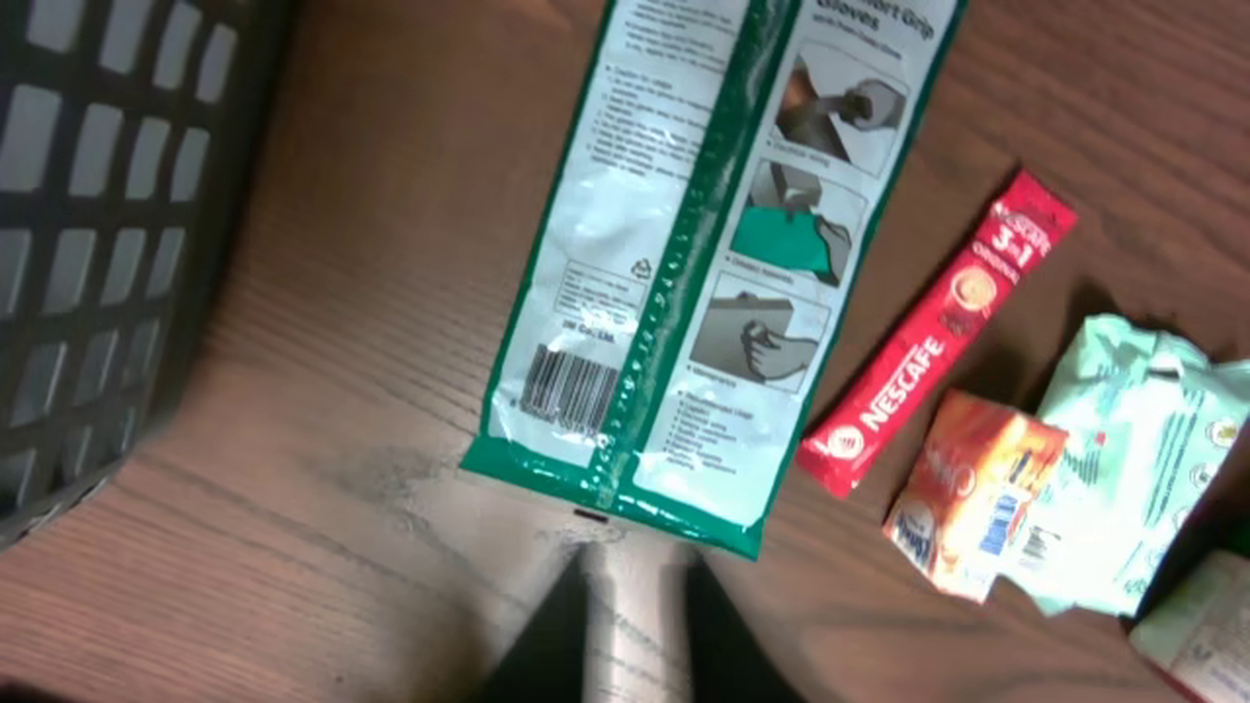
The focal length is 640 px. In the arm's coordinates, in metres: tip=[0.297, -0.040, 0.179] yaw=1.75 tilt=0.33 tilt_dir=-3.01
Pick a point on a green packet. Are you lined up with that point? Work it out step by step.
Green packet: at (752, 100)
Spot straight below the gripper: (622, 378)
Offset right in the picture ≈ 0.051 m
Offset up in the picture ≈ 0.112 m
Picture right, in the arm's axes = (cos(yaw), sin(yaw)) = (cos(1.75), sin(1.75)) = (-0.178, 0.984)
Picture up, in the arm's axes = (-sin(yaw), cos(yaw)) = (-0.984, -0.178)
Move = offset right · picture right + offset up · picture up = 0.051 · (-0.178, 0.984) + 0.112 · (-0.984, -0.178) = (-0.119, 0.030) m
New position = tip + move = (0.297, -0.040) + (-0.119, 0.030) = (0.178, -0.010) m
Length of the move = √((-0.119)² + 0.030²) = 0.123 m
Lined up (within 0.02 m)? 0.123 ≥ 0.02, so no
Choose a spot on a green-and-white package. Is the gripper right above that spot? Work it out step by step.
Green-and-white package: at (1147, 407)
Spot straight below the gripper: (622, 378)
Offset right in the picture ≈ 0.219 m
Offset up in the picture ≈ -0.010 m
Picture right, in the arm's axes = (cos(yaw), sin(yaw)) = (cos(1.75), sin(1.75)) = (-0.178, 0.984)
Picture up, in the arm's axes = (-sin(yaw), cos(yaw)) = (-0.984, -0.178)
Move = offset right · picture right + offset up · picture up = 0.219 · (-0.178, 0.984) + (-0.010) · (-0.984, -0.178) = (-0.029, 0.217) m
New position = tip + move = (0.297, -0.040) + (-0.029, 0.217) = (0.268, 0.177) m
Length of the move = √((-0.029)² + 0.217²) = 0.219 m
Lined up (within 0.02 m)? 0.219 ≥ 0.02, so no
